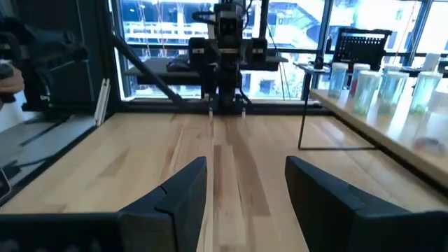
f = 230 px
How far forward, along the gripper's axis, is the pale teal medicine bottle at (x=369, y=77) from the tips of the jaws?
23.1 cm
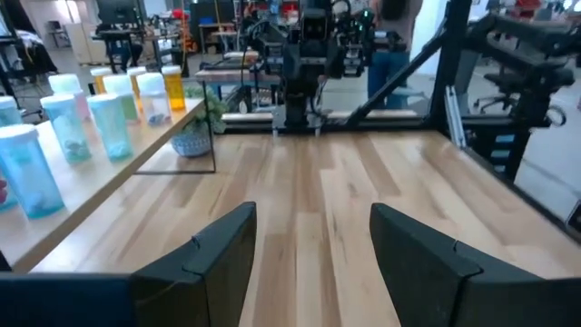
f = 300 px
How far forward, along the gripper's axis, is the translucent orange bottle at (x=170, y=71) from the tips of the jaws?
35.1 cm
